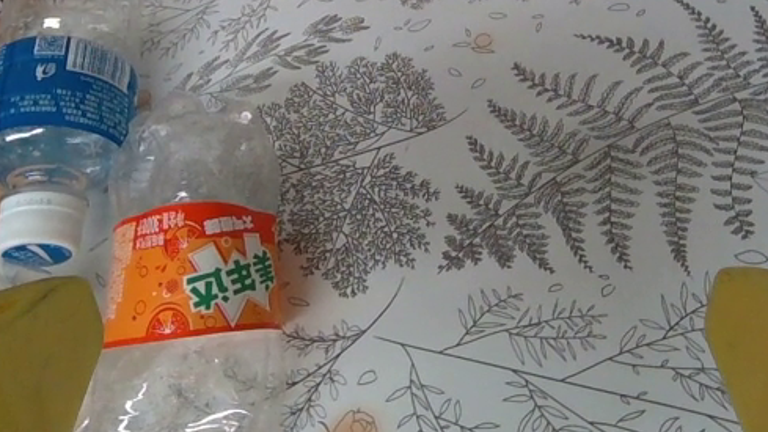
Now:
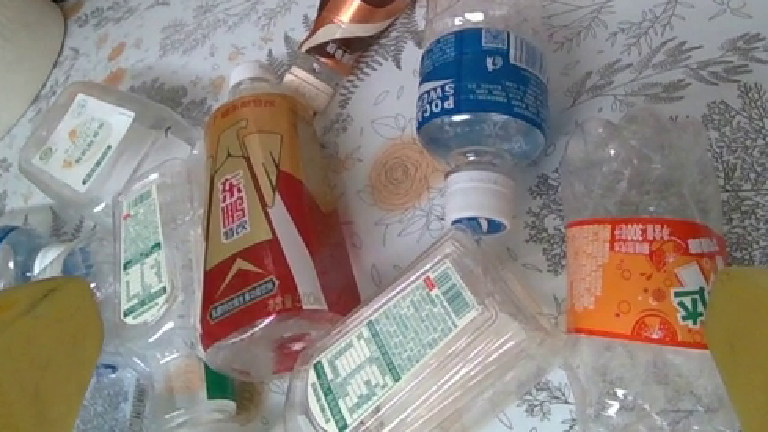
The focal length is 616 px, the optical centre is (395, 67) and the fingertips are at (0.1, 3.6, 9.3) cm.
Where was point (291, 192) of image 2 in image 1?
out of view
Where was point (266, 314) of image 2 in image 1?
out of view
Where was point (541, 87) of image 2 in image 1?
[110, 92]
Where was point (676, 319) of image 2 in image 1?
[188, 308]
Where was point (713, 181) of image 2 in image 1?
[272, 159]
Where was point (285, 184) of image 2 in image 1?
out of view
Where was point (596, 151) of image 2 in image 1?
[137, 146]
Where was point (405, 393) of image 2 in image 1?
out of view
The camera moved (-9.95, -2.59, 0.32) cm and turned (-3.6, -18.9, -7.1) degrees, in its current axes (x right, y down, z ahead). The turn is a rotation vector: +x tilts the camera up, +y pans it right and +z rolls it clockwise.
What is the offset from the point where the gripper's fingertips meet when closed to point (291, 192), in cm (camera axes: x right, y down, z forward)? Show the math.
Match in image 1: out of view, so can't triangulate
Estimated depth ≈ 30.6 cm
Right of the camera = (x − centre x) × depth / focal length = (291 − 395) × 30.6 / 616 = -5.2 cm
Down from the camera = (y − centre y) × depth / focal length = (192 − 67) × 30.6 / 616 = 6.2 cm
From the fingertips = (right, down, depth) − fingertips = (-5.2, 6.2, 30.6) − (0.1, 3.6, 9.3) = (-5.3, 2.6, 21.3) cm
Between the fingers? no
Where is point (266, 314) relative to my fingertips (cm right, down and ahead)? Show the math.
Match in image 1: out of view, so can't triangulate
Estimated depth ≈ 26.2 cm
Right of the camera = (x − centre x) × depth / focal length = (266 − 395) × 26.2 / 616 = -5.5 cm
Down from the camera = (y − centre y) × depth / focal length = (314 − 67) × 26.2 / 616 = 10.5 cm
From the fingertips = (right, down, depth) − fingertips = (-5.5, 10.5, 26.2) − (0.1, 3.6, 9.3) = (-5.6, 6.9, 16.9) cm
Between the fingers? no
